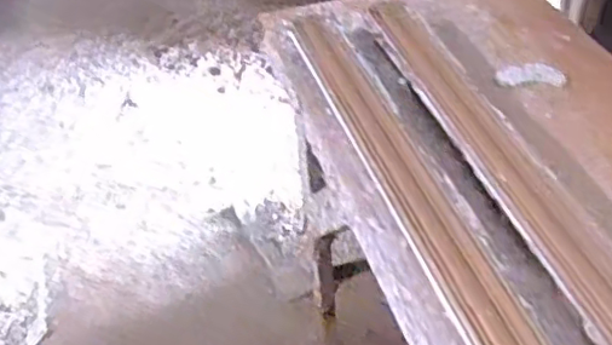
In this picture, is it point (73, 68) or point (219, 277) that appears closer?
point (219, 277)

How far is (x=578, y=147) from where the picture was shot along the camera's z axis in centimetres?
115.7

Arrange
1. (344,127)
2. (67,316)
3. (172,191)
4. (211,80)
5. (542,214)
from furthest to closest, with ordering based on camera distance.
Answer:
(211,80) → (172,191) → (67,316) → (344,127) → (542,214)

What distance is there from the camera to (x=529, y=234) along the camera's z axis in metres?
0.956

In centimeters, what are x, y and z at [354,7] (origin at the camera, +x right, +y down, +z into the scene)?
(9.9, -33.3, 142.2)

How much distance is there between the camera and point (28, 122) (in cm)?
256.6

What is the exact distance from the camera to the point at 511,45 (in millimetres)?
1332

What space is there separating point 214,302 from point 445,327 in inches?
45.01

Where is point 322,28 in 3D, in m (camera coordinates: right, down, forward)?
(0.031, -0.270, 1.323)

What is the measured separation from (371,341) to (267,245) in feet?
1.489

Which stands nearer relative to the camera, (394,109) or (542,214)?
(542,214)

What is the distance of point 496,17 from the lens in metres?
1.365

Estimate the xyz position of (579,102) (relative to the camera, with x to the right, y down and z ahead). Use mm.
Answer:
(481, -123, 1217)

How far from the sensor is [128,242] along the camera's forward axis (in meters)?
2.106

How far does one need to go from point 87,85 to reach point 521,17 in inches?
71.53

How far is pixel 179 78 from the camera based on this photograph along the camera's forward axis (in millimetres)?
2731

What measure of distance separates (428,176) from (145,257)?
126.5cm

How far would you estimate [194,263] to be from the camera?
2.032 meters

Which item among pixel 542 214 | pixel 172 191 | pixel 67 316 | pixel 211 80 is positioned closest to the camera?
pixel 542 214

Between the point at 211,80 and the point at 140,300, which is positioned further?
the point at 211,80

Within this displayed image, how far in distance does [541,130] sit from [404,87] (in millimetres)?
243

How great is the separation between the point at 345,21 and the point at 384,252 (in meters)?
0.558

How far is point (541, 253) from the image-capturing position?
3.074 feet
